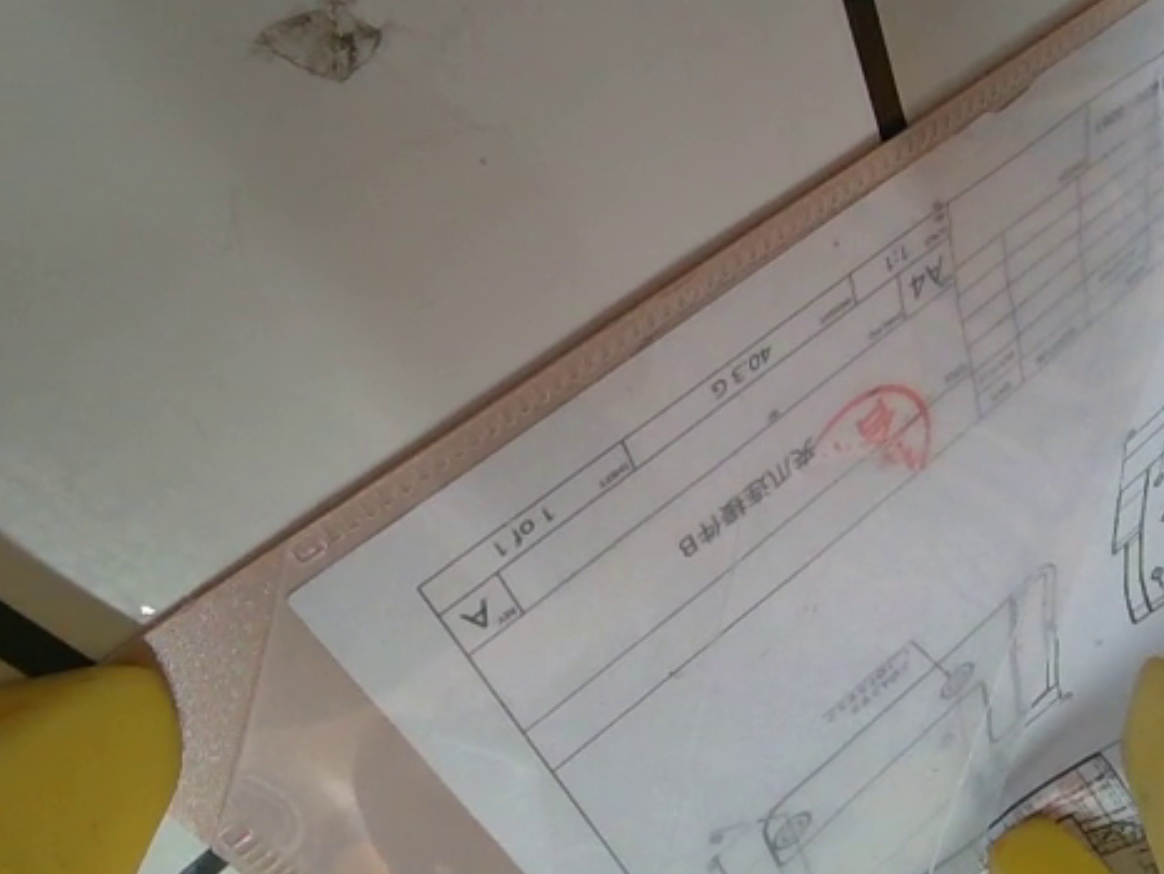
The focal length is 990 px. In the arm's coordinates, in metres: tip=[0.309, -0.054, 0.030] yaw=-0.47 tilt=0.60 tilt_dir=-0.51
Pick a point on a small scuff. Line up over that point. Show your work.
Small scuff: pixel (323, 41)
Where the gripper would land: (520, 569)
Error right in the picture ~ -0.014 m
Error up in the picture ~ 0.059 m
Picture right, in the arm's axes = (cos(yaw), sin(yaw)) = (cos(-0.47), sin(-0.47)) = (0.892, -0.453)
Picture up, in the arm's axes = (-sin(yaw), cos(yaw)) = (0.453, 0.892)
Move = error right * picture right + error up * picture up = -0.014 * (0.892, -0.453) + 0.059 * (0.453, 0.892) = (0.014, 0.059) m
Goal = tip + move = (0.309, -0.054) + (0.014, 0.059) = (0.323, 0.005) m
Distance to move = sqrt(0.014**2 + 0.059**2) = 0.061 m
Already lined up (within 0.02 m)? 0.061 >= 0.02, so no
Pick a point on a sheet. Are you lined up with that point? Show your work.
Sheet: pixel (830, 540)
Where the gripper would land: (520, 569)
Error right in the picture ~ 0.048 m
Error up in the picture ~ -0.016 m, after correcting for the viewing angle (in raw pixels, the point is above the landing spot)
Picture right, in the arm's axes = (cos(yaw), sin(yaw)) = (cos(-0.47), sin(-0.47)) = (0.892, -0.453)
Picture up, in the arm's axes = (-sin(yaw), cos(yaw)) = (0.453, 0.892)
Move = error right * picture right + error up * picture up = 0.048 * (0.892, -0.453) + (-0.016) * (0.453, 0.892) = (0.036, -0.036) m
Goal = tip + move = (0.309, -0.054) + (0.036, -0.036) = (0.345, -0.090) m
Distance to move = sqrt(0.036**2 + (-0.036)**2) = 0.051 m
Lined up (within 0.02 m)? 0.051 >= 0.02, so no
